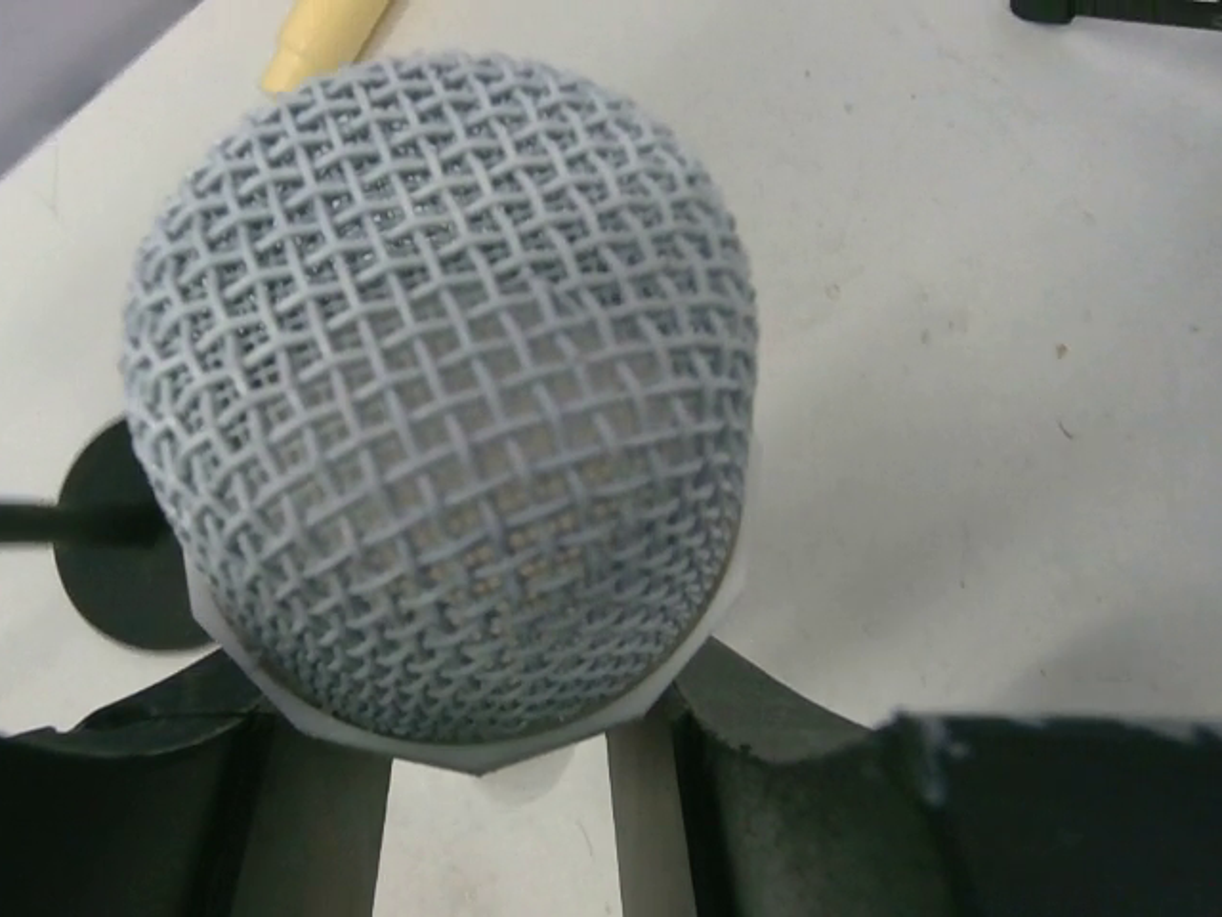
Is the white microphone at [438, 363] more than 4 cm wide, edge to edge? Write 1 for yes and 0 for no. 1
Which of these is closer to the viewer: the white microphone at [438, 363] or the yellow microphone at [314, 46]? The white microphone.
